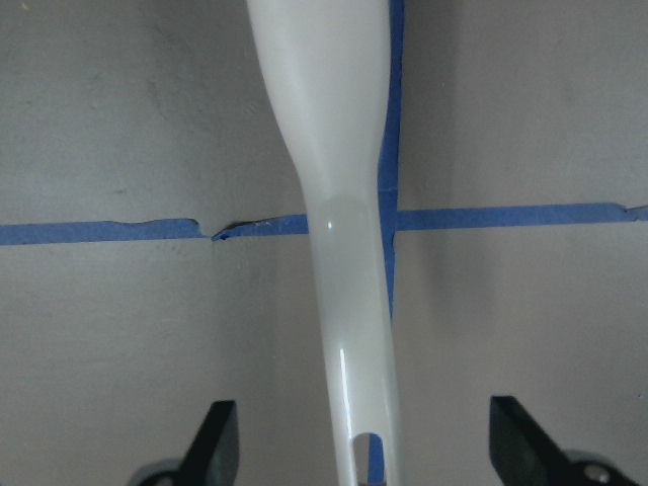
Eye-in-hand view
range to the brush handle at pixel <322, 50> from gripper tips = 4.6 inches
